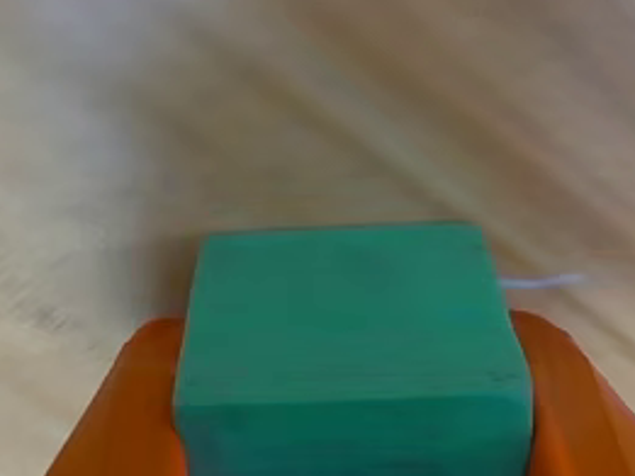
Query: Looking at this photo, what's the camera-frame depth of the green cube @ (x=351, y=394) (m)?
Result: It's about 0.109 m away.
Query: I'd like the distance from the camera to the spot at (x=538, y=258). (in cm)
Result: Roughly 14.4 cm.
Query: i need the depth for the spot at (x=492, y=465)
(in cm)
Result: Close to 11.4 cm.
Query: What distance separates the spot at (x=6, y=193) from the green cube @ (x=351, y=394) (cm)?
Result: That's roughly 6.1 cm.
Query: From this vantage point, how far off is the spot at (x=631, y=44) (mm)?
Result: 128 mm or so.
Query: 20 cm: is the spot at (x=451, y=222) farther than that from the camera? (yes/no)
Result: no
